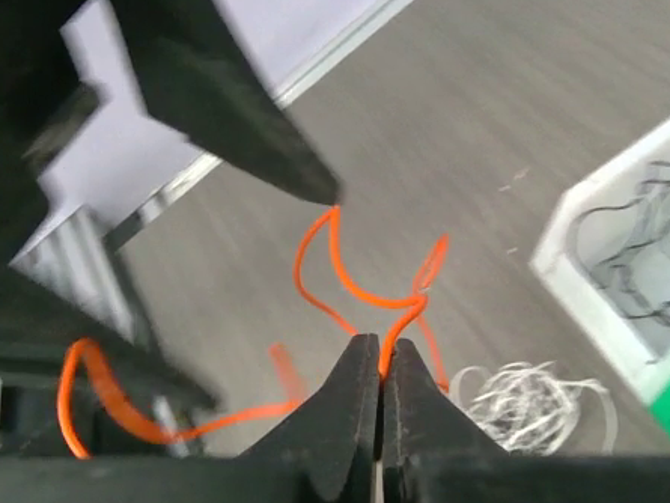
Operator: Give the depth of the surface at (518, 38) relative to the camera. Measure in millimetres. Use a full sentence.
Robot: The estimated depth of the surface at (518, 38) from the camera is 566 millimetres.
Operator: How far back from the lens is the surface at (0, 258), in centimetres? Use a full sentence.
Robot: Relative to the camera, the surface at (0, 258) sits at a depth of 15.0 centimetres.
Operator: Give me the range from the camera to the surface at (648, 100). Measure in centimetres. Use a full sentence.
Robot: Looking through the camera, the surface at (648, 100) is about 47.9 centimetres away.
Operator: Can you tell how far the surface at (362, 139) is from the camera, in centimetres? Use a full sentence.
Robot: From the viewpoint of this photo, the surface at (362, 139) is 60.0 centimetres away.
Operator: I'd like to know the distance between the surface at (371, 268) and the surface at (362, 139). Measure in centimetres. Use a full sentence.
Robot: The surface at (362, 139) lies at a distance from the surface at (371, 268) of about 13.5 centimetres.
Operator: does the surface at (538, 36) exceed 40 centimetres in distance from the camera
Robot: yes
